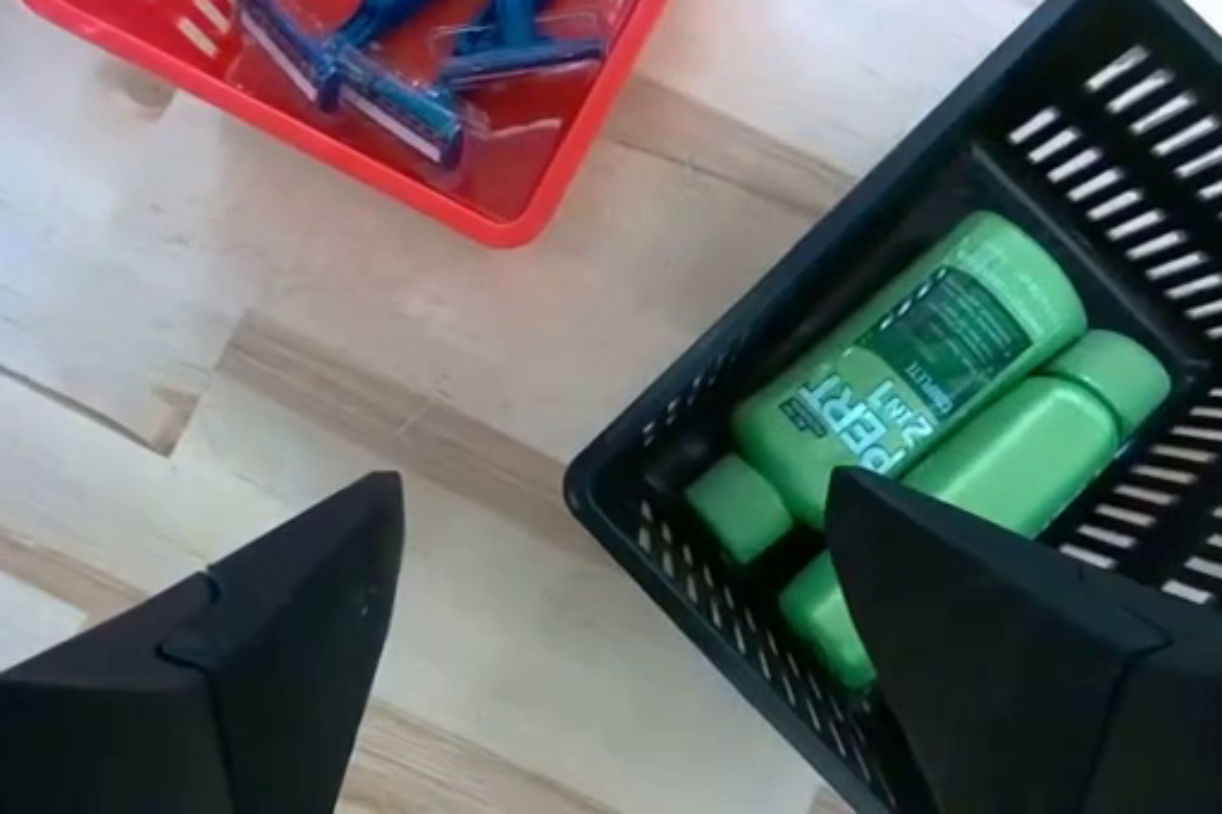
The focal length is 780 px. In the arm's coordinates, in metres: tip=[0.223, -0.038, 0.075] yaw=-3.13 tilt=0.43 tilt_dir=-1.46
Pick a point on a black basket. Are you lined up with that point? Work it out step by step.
Black basket: pixel (1137, 266)
Going straight down, the gripper lands at: (624, 492)
Gap right in the image ≈ 0.129 m
Gap up in the image ≈ 0.054 m
Image right, in the arm's axes = (cos(yaw), sin(yaw)) = (cos(-3.13), sin(-3.13)) = (-1.000, -0.012)
Image up, in the arm's axes = (-sin(yaw), cos(yaw)) = (0.012, -1.000)
Move = gap right * image right + gap up * image up = 0.129 * (-1.000, -0.012) + 0.054 * (0.012, -1.000) = (-0.128, -0.056) m
Target = tip + move = (0.223, -0.038) + (-0.128, -0.056) = (0.095, -0.094) m
Distance to move = sqrt((-0.128)^2 + (-0.056)^2) = 0.140 m
Lined up (within 0.02 m)? 0.140 >= 0.02, so no
